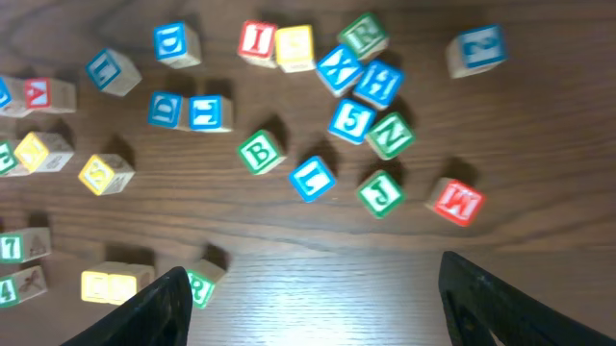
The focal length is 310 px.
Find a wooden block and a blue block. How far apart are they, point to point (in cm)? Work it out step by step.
Wooden block: at (108, 172), depth ≈ 30.1 cm
Blue block: at (313, 181), depth ≈ 27.0 cm
Gap in the image plane ≈ 19.8 cm
Depth gap = 30.1 - 27.0 = 3.1 cm
Total distance = √(gap in the image plane² + depth gap²) = √(19.8² + 3.1²) = 20.0 cm
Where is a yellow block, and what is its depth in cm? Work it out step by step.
Location: (294, 37)
Opposite edges: (276, 46), (312, 42)
Apparent size = √((312 - 276)² + (46 - 42)²) = 36 px
True size ≈ 3.2 cm
Distance = focal length × true size / apparent size = 310 × 3.2 / 36 = 27.6 cm
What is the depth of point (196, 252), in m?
0.323
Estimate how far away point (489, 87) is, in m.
0.274
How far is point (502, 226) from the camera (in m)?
0.276
